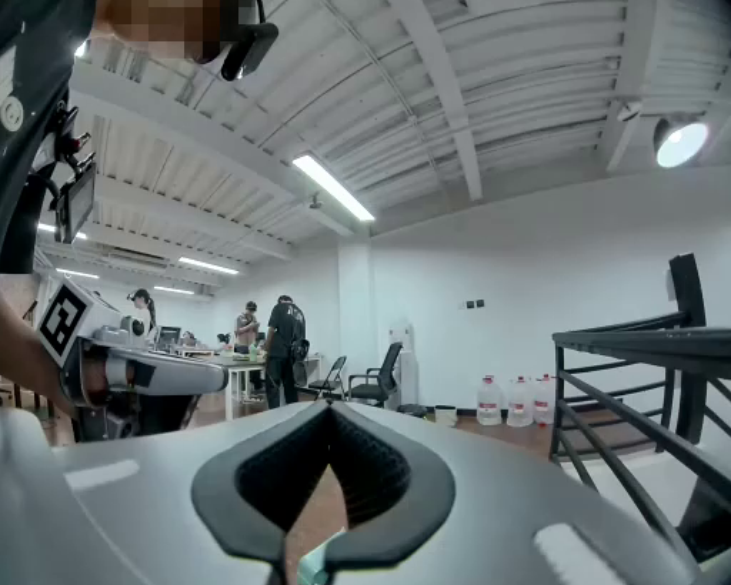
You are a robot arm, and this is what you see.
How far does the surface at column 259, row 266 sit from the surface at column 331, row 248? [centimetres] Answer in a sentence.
My estimate is 212 cm.
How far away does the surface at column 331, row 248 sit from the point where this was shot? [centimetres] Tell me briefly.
About 376 cm.
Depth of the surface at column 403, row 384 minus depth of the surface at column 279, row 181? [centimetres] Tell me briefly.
45 cm behind.
